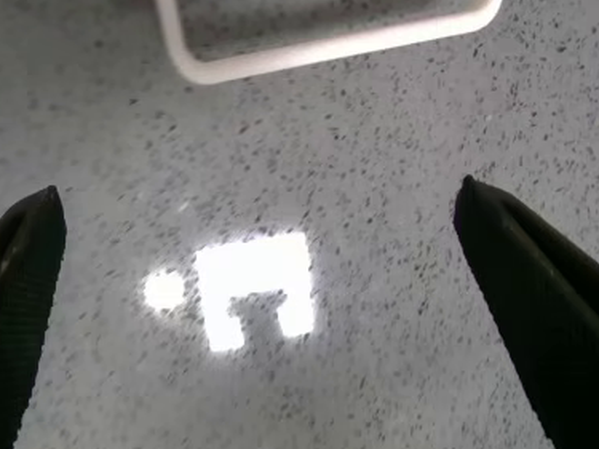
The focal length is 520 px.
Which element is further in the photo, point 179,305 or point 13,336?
point 179,305

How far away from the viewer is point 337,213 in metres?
0.290

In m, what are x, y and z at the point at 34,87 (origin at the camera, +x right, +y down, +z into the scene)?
(-0.128, -0.067, 0.233)

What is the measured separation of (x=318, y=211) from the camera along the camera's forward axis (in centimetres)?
28.7

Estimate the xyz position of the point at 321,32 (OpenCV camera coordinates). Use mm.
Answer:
(11, -97, 264)

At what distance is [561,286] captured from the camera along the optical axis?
0.090 meters

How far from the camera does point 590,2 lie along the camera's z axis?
0.981 feet

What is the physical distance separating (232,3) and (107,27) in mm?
62

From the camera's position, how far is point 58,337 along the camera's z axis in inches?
10.45

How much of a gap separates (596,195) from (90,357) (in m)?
0.308

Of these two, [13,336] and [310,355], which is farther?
[310,355]

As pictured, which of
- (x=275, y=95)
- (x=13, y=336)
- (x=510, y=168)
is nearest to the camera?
(x=13, y=336)

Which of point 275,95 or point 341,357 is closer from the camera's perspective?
point 275,95

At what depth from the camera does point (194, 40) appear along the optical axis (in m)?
0.248

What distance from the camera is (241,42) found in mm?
255

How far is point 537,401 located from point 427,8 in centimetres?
23.0

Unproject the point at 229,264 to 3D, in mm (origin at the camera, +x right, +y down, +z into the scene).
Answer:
(-39, 22, 281)

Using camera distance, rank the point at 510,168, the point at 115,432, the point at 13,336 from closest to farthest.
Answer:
the point at 13,336 → the point at 115,432 → the point at 510,168

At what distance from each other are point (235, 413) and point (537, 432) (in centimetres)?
20.5

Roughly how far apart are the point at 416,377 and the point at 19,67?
0.931 ft

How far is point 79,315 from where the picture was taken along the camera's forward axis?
266 millimetres

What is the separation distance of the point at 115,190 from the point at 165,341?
8.9 cm

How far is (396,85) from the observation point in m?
0.282
